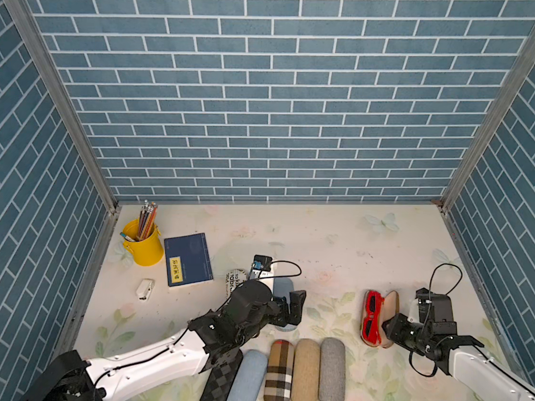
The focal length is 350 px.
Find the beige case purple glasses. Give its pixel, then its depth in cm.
(306, 378), 82.0 cm
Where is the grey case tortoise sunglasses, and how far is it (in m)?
(332, 350), 0.868 m
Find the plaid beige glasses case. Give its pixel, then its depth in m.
(279, 376), 0.823 m
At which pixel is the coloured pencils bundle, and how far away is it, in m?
(147, 215), 0.982 m
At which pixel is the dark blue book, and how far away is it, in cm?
(189, 259), 107.5 cm
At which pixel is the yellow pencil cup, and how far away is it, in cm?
(147, 251), 100.4 cm
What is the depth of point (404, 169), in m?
1.17
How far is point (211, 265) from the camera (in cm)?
106.0
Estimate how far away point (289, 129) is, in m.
1.04
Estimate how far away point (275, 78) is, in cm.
92.3
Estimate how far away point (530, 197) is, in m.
0.88
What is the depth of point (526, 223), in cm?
89.6
